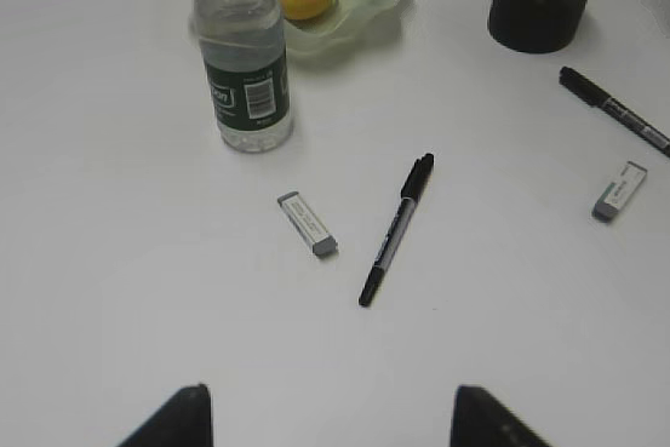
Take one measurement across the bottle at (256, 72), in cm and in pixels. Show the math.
Real size ≈ 5.3 cm
Edge pixels: (209, 77), (285, 69)
Apparent size = √((285 − 209)² + (77 − 69)²) = 76 px
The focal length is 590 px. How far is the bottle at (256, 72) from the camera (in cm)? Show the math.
Distance from the camera = focal length × real size ÷ apparent size = 590 × 5.3 ÷ 76 = 41.1 cm
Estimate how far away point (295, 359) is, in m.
0.368
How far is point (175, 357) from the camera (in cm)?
37.1
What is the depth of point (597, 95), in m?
0.479
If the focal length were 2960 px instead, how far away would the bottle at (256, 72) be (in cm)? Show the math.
Distance from the camera = focal length × real size ÷ apparent size = 2960 × 5.3 ÷ 76 = 206.4 cm
